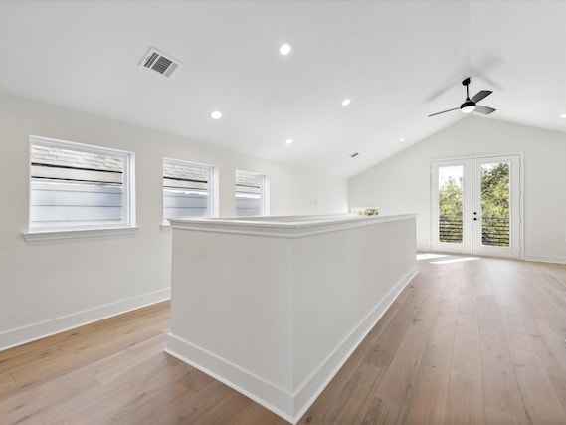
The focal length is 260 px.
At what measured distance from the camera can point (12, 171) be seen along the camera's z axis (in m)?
2.33

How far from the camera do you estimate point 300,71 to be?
9.52 feet

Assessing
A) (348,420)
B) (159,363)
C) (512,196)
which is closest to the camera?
(348,420)

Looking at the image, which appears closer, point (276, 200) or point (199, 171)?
point (199, 171)

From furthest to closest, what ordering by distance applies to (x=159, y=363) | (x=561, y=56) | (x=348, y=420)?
(x=561, y=56) > (x=159, y=363) > (x=348, y=420)

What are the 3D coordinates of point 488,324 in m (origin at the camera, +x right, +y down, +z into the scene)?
(1.96, 1.07, 2.42)

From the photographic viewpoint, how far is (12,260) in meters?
2.32

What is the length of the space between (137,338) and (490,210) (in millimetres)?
6931

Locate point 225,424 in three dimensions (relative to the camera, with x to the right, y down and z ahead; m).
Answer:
(-0.29, 1.09, 1.37)

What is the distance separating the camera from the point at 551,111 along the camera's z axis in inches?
165

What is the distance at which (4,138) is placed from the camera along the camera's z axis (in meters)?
2.28

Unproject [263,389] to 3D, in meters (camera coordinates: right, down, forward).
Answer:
(-0.11, 1.01, 1.52)

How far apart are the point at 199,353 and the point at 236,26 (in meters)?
2.56

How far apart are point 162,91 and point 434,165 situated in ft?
20.5

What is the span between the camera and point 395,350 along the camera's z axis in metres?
2.02

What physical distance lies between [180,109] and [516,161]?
662 cm

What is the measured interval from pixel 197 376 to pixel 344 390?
0.96 meters

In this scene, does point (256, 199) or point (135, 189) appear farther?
point (256, 199)

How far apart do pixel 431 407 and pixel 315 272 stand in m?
0.96

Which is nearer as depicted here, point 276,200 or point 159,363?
point 159,363

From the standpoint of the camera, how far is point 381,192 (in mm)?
7246

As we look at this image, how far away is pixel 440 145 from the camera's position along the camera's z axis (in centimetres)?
636

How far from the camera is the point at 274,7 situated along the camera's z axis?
2129 millimetres
